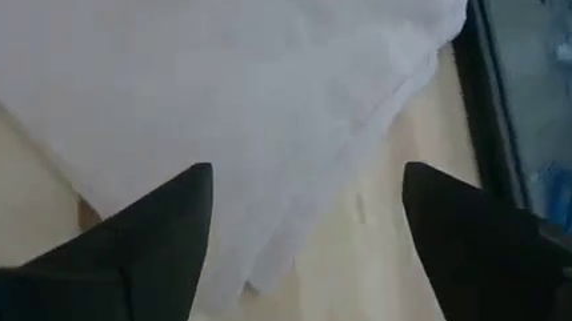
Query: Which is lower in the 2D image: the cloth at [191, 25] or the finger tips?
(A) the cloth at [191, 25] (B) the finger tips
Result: B
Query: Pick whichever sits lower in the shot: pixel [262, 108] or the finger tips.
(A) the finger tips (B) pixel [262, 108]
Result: A
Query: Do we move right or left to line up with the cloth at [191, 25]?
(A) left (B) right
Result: A
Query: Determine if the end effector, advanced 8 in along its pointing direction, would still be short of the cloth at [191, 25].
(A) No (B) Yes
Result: A
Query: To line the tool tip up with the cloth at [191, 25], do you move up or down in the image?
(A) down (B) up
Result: B
